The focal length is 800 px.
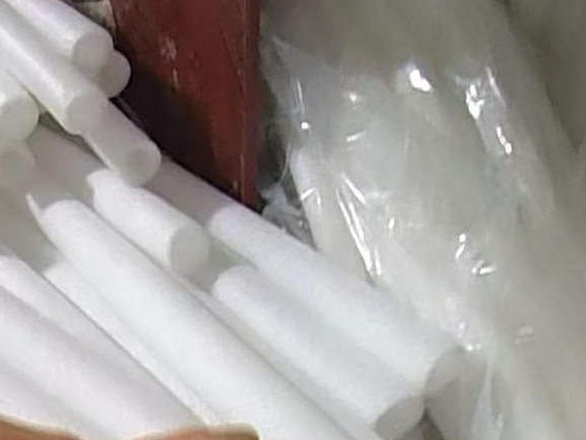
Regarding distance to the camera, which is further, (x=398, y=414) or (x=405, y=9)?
(x=405, y=9)

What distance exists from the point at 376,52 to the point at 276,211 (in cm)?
16.0

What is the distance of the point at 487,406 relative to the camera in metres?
0.554

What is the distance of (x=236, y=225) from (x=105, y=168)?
13.0cm

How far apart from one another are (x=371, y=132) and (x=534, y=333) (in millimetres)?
182

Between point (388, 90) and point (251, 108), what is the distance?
0.437 ft

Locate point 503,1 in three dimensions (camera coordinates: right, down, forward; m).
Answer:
(0.195, -0.207, 0.806)

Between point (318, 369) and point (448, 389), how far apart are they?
84 millimetres

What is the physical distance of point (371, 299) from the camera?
2.022ft

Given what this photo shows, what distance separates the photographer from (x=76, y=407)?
0.492 m

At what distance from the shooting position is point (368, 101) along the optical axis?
64.0 centimetres

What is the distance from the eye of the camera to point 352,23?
0.678 metres

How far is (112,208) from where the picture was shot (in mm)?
677

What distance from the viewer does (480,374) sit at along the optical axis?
55.8cm

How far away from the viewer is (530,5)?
792 mm

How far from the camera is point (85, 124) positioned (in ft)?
2.212

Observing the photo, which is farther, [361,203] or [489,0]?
[489,0]

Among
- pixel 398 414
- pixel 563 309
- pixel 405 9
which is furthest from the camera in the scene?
pixel 405 9

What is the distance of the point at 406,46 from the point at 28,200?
358 millimetres

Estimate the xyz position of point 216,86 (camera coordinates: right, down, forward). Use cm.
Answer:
(-7.3, -12.7, 75.8)

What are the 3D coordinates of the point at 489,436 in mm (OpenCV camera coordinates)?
(124, 141, 550)

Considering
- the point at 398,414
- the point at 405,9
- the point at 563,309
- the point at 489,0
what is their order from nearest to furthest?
the point at 398,414
the point at 563,309
the point at 405,9
the point at 489,0

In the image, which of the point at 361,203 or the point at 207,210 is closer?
the point at 361,203
